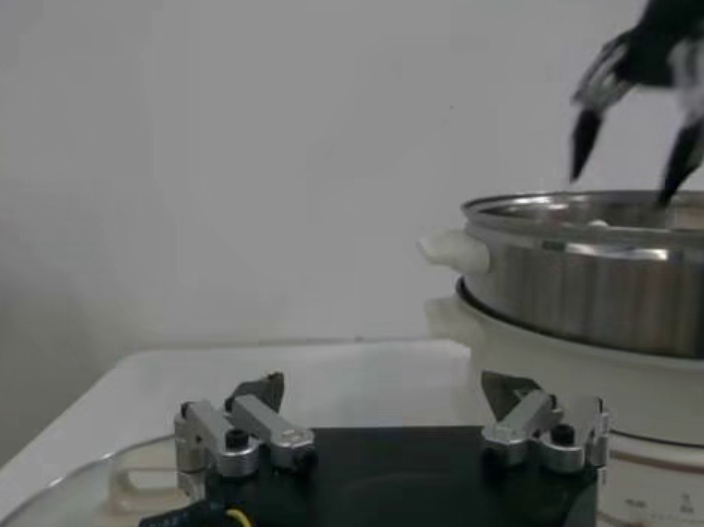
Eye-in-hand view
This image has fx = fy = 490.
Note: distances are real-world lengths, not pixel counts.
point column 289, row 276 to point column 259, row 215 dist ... 9.3 centimeters.
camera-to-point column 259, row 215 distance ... 66.1 centimeters.
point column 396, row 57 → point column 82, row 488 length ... 56.8 centimeters.
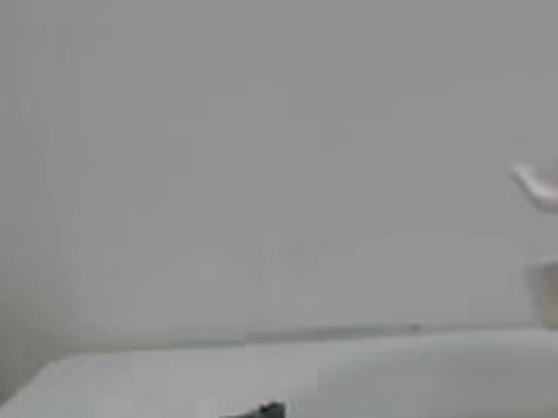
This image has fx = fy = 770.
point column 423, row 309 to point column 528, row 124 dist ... 18.5 centimeters.
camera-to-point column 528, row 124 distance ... 62.6 centimeters.
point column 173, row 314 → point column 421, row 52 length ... 31.1 centimeters.
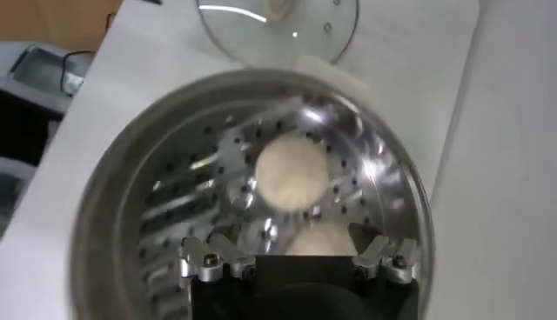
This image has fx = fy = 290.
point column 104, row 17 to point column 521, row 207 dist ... 162.9 centimeters.
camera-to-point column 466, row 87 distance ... 54.2 centimeters.
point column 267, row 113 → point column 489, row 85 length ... 49.2 centimeters.
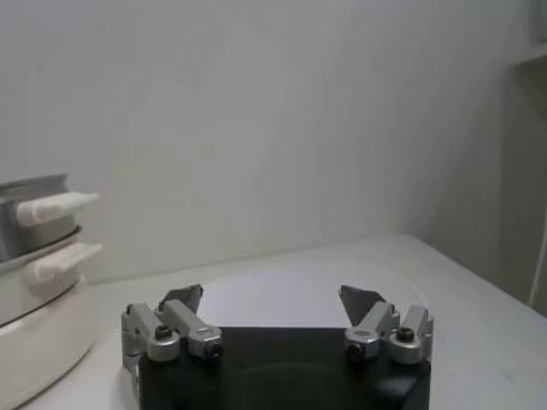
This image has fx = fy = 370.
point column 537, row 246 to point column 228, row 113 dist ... 66.1 centimeters.
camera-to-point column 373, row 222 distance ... 71.9 centimeters.
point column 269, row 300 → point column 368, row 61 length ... 45.6 centimeters.
